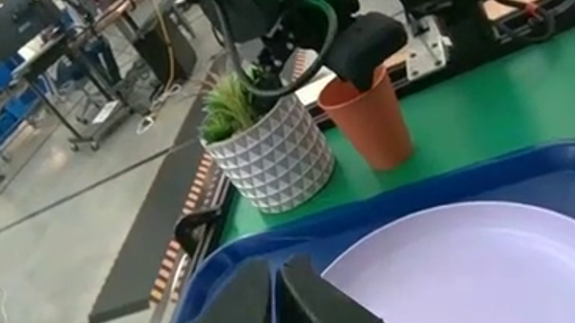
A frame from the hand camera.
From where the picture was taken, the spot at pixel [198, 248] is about 69 cm away.
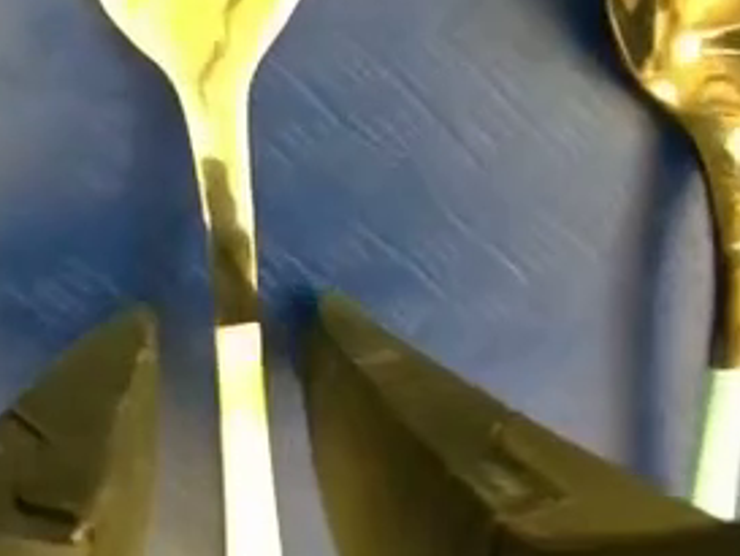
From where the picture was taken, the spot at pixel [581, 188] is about 13 cm away.
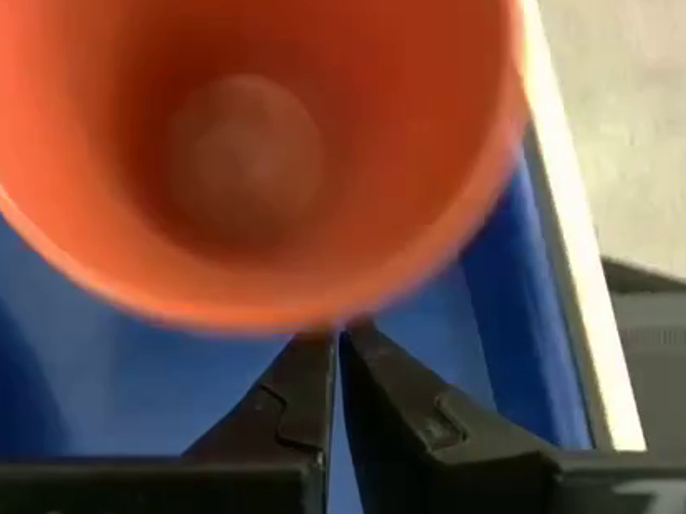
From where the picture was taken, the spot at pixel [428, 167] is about 10 cm away.
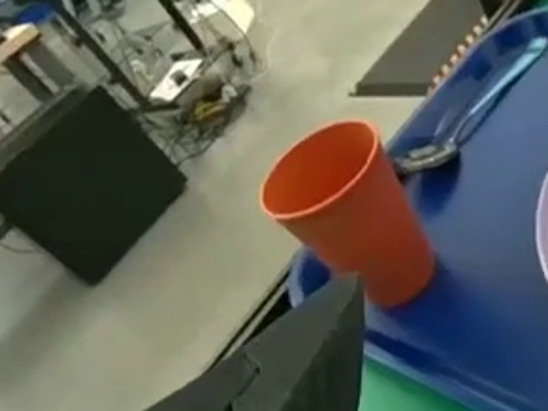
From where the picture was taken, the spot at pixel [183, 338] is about 225 cm away.
